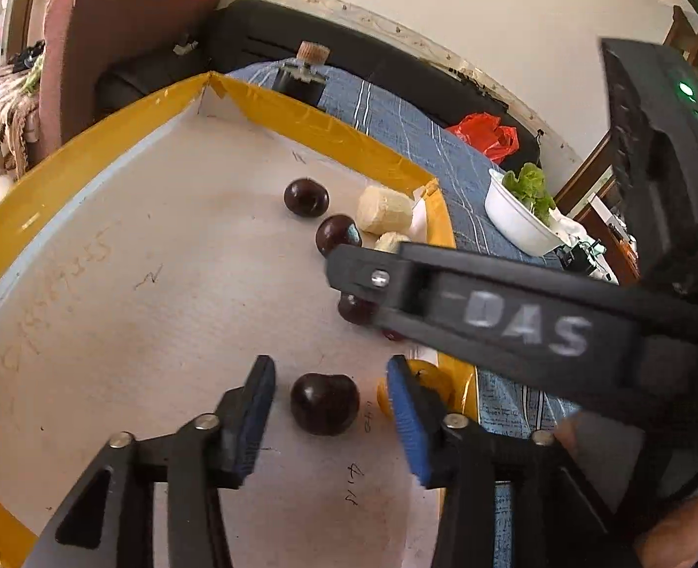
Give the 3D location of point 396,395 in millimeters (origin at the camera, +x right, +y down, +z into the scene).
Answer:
(17, 39, 101)

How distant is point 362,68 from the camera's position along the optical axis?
113.7 centimetres

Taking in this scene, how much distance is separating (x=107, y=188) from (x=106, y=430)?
13.8 centimetres

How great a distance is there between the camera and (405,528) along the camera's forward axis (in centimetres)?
10.7

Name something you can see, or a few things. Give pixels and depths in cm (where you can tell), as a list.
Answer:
- tray [62,159]
- cherry [325,410]: 11.0 cm

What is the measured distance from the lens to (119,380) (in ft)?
0.300

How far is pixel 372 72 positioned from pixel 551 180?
1.299 metres

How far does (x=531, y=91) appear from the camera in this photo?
4.003ft

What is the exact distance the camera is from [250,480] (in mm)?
95

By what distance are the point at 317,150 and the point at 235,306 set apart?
171 mm

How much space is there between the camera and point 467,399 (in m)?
0.124

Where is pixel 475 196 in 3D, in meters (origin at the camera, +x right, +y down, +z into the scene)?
(0.183, -0.125, 0.397)

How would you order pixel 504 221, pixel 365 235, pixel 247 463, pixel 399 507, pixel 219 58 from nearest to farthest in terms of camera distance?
pixel 247 463 → pixel 399 507 → pixel 365 235 → pixel 504 221 → pixel 219 58

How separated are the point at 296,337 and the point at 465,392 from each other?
8.5cm

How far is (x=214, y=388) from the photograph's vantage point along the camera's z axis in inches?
4.37

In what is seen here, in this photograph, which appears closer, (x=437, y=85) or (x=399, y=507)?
(x=399, y=507)

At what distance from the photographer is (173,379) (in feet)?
0.343

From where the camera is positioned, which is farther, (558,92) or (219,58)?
(558,92)
